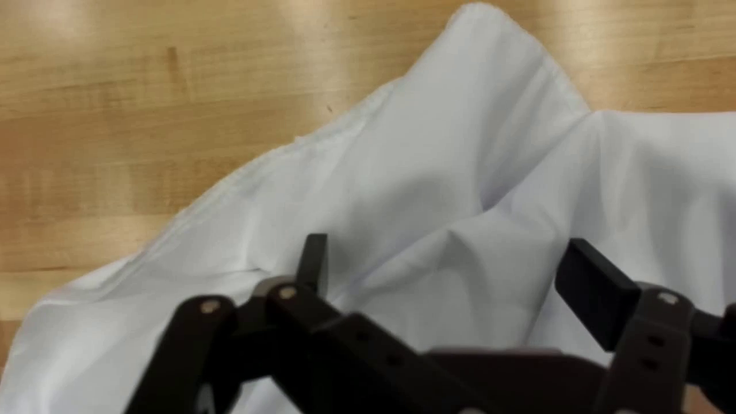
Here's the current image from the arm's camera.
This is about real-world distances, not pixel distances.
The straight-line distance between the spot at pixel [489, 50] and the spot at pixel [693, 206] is 9.3 centimetres.
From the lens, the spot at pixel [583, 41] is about 18.0 centimetres away.
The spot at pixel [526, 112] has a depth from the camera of 16.4 centimetres.
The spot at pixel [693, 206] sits 15.3 centimetres from the camera.
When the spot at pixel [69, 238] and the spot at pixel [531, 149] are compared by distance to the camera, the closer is the spot at pixel [531, 149].
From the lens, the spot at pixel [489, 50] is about 15.8 centimetres away.
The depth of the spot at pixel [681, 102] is 17.8 centimetres.
